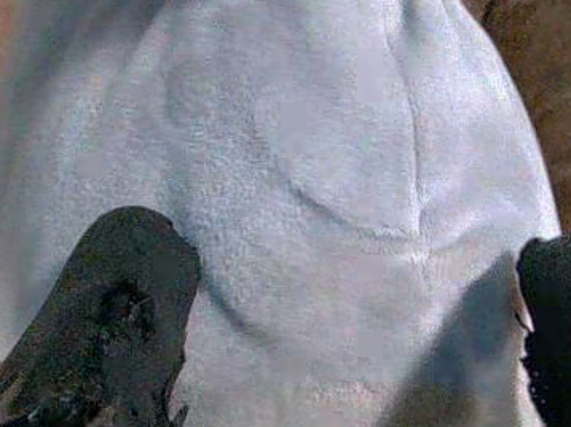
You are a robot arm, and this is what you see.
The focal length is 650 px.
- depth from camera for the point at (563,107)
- Approximately 62.7 centimeters.
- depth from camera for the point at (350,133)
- Approximately 10.6 centimeters.
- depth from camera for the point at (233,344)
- Approximately 9.8 centimeters.
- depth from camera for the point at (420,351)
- Approximately 9.8 centimeters.
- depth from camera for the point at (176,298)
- Approximately 8.7 centimeters.
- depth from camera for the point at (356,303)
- Approximately 9.9 centimeters.
